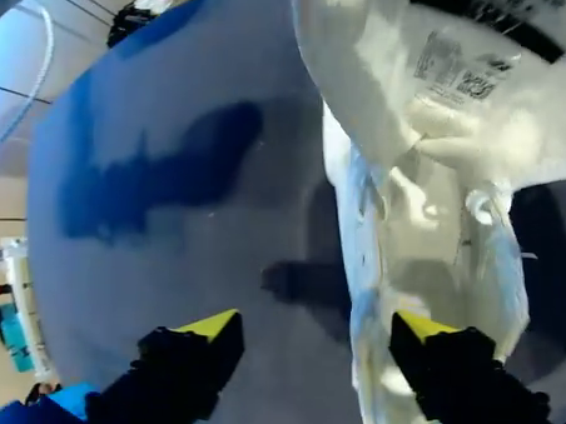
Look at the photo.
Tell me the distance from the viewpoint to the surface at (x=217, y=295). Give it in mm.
227mm from the camera.

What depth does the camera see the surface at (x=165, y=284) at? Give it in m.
Depth: 0.251m.

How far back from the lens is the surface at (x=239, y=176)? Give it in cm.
It's about 22.0cm away.

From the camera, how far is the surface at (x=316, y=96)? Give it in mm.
Around 199mm.

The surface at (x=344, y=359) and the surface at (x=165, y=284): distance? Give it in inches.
7.4in

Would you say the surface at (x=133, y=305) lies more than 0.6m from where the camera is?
Nope.

